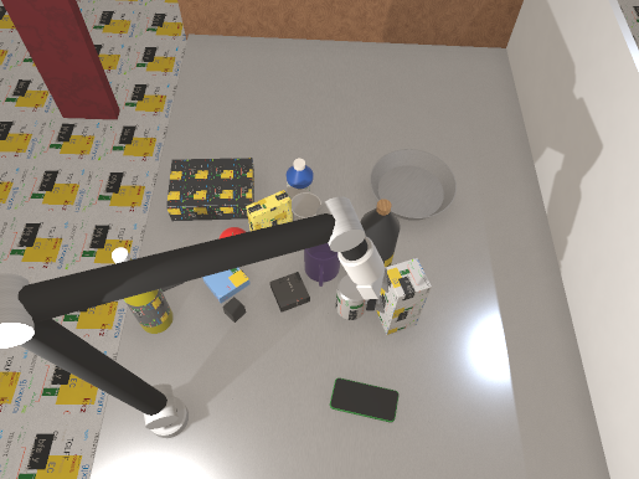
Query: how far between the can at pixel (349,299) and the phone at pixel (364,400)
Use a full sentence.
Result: The phone at pixel (364,400) lies at a distance from the can at pixel (349,299) of about 0.22 metres.
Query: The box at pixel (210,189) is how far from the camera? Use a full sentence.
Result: The box at pixel (210,189) has a depth from the camera of 1.45 metres.
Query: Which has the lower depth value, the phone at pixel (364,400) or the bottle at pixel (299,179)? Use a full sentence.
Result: The nearer to the camera, of the phone at pixel (364,400) and the bottle at pixel (299,179), is the phone.
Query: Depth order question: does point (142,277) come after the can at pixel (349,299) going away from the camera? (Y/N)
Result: N
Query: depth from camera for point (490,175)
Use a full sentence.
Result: Relative to the camera, point (490,175) sits at a depth of 1.57 metres.
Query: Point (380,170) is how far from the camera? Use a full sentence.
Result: From the look of it, point (380,170) is 1.55 metres from the camera.
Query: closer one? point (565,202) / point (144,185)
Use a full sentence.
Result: Looking at point (565,202) and point (144,185), the camera sits closer to point (565,202).
